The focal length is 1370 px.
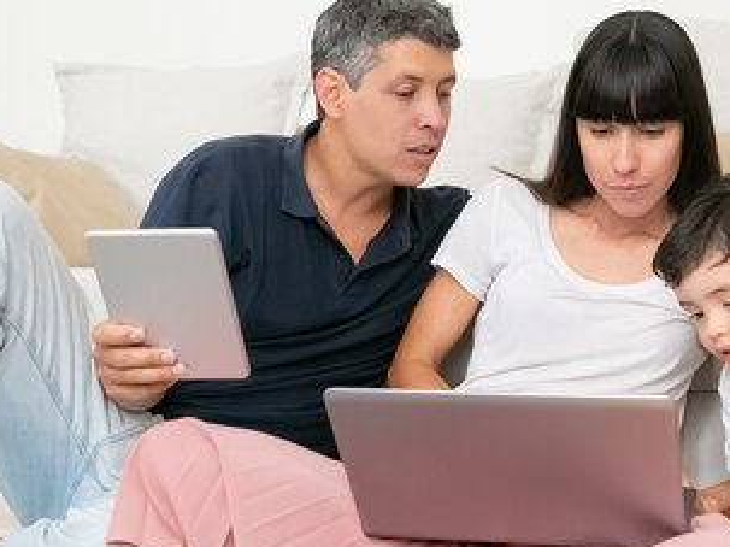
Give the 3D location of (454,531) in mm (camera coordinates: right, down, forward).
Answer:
(97, 280, 1484)

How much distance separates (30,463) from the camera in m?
1.67

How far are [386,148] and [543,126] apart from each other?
1229 mm

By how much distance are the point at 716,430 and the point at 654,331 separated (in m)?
0.28

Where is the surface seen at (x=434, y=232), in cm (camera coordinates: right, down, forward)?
(10, -6, 191)

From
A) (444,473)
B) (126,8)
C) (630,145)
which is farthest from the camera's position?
(126,8)

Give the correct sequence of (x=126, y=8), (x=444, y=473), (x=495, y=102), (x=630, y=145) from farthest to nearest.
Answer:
1. (x=126, y=8)
2. (x=495, y=102)
3. (x=630, y=145)
4. (x=444, y=473)

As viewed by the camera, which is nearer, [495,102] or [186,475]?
[186,475]

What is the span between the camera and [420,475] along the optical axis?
1.42m

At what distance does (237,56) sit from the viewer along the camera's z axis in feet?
13.0

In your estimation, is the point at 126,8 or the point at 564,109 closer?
the point at 564,109

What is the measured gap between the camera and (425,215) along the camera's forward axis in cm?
191

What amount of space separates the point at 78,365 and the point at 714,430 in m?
0.87

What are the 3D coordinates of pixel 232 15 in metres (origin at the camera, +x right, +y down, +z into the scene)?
(-0.38, -0.74, 3.99)

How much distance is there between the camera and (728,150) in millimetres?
2328

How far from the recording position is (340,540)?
1462 mm

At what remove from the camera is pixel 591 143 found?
5.60ft

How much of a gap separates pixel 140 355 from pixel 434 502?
0.37 m

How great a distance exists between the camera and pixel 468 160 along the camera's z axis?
9.31 feet

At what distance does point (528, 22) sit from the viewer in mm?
3566

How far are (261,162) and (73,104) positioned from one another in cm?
176

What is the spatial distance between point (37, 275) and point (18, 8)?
2948 millimetres

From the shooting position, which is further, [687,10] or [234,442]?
[687,10]
